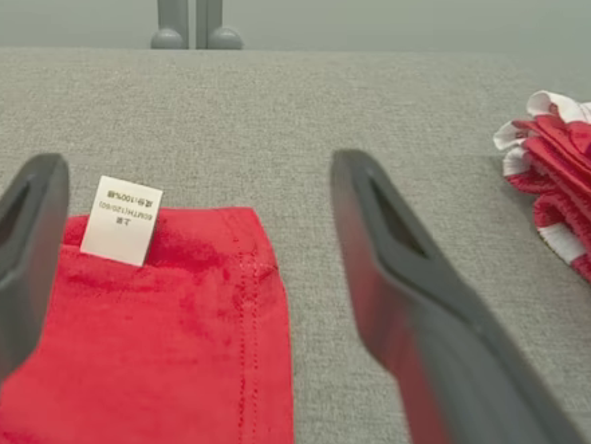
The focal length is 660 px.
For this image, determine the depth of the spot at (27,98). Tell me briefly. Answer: It's roughly 14.6 in from the lens.
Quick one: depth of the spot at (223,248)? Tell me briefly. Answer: Roughly 10.6 in.
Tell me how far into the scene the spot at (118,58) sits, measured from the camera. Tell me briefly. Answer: About 17.0 in.
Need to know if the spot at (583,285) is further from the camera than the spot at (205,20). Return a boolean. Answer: False
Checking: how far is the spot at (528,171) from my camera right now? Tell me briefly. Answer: About 13.2 in.
